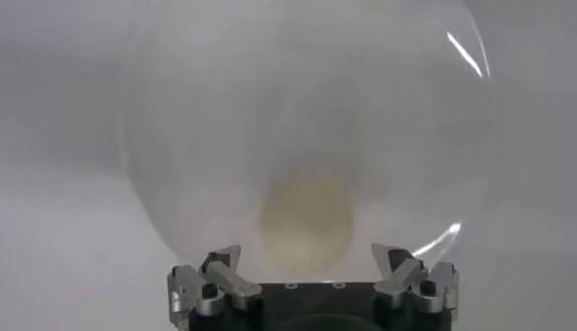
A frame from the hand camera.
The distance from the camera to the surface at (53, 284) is 10.4 inches.
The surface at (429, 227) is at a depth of 12.4 inches.
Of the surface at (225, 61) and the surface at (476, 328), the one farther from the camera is the surface at (476, 328).
